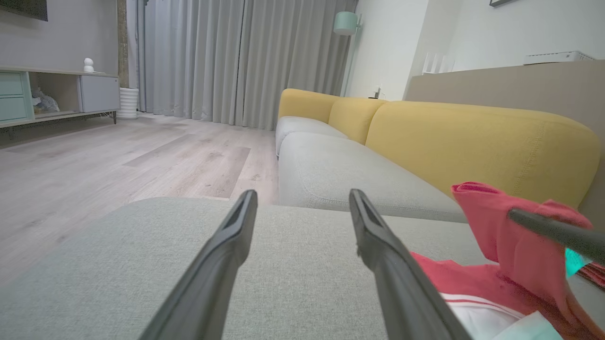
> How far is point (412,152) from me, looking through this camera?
Approximately 113.0 cm.
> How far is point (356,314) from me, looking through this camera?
Approximately 23.3 cm.
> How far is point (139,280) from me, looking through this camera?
Approximately 23.7 cm.
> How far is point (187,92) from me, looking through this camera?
Approximately 333.4 cm.
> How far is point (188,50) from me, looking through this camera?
Approximately 315.7 cm.
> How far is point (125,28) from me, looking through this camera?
Approximately 242.8 cm.
